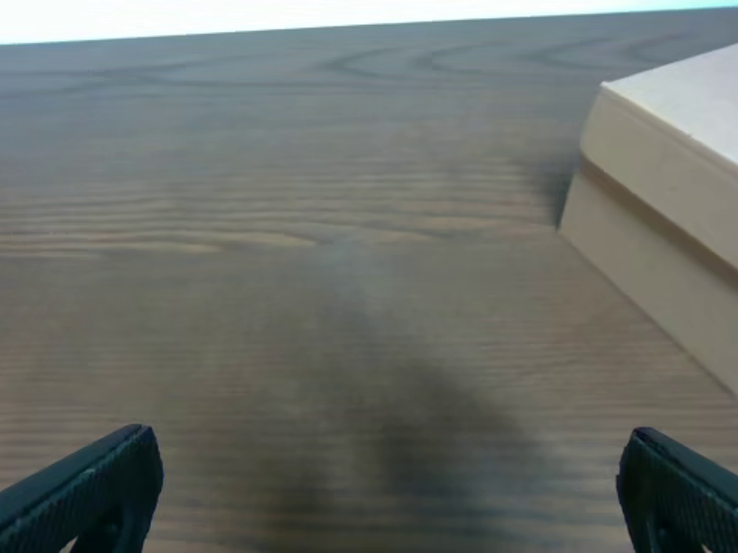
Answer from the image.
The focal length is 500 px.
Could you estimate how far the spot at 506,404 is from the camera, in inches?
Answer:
about 9.3 inches
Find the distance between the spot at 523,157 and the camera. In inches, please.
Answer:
about 14.6 inches
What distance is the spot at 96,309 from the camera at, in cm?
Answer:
about 29.2 centimeters
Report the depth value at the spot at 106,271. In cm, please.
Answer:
about 31.3 centimeters
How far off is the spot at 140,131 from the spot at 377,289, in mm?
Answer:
about 270 millimeters
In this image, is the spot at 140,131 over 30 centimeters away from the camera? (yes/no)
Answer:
yes
